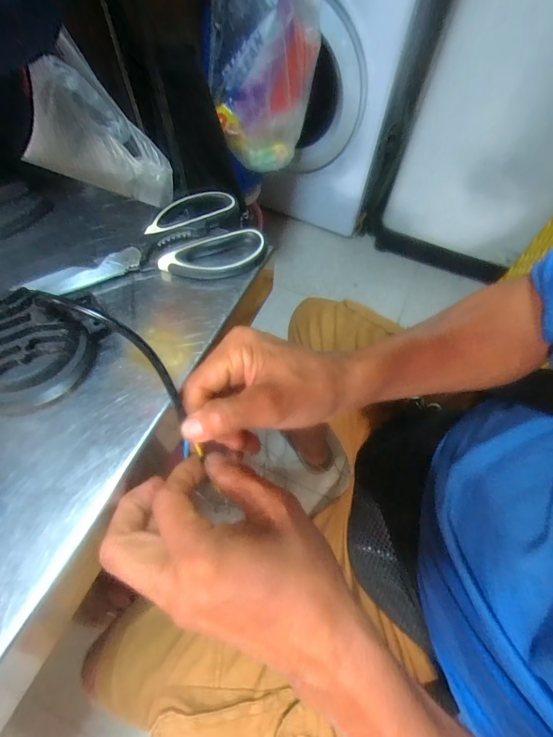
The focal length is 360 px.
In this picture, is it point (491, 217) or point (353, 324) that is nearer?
point (353, 324)

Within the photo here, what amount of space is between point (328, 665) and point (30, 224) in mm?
385

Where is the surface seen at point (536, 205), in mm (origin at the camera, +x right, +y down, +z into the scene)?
(740, -464, 1028)

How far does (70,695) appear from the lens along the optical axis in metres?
0.66

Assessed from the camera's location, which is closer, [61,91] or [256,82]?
[61,91]

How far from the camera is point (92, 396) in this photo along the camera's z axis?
23.6cm

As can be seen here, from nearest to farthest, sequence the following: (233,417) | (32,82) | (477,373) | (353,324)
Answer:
(233,417)
(477,373)
(32,82)
(353,324)

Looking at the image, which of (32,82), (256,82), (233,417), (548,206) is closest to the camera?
(233,417)

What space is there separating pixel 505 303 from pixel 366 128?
1070mm

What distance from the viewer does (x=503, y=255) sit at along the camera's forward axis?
1143 mm

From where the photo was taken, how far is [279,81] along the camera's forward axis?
2.201 feet

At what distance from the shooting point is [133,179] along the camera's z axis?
17.04 inches

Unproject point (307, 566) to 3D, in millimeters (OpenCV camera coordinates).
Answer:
(15, 99, 181)

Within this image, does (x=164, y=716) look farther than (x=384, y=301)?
No

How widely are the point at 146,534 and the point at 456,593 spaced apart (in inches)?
8.37

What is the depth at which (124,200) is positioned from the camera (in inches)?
12.92

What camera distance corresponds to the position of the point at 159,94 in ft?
1.70

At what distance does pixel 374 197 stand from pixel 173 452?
1215mm

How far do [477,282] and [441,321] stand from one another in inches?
42.83

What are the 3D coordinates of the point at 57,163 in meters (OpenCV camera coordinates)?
(-0.231, -0.217, 0.382)

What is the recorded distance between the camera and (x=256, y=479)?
0.21m

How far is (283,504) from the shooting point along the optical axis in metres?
0.20

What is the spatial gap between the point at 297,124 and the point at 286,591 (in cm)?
87.1
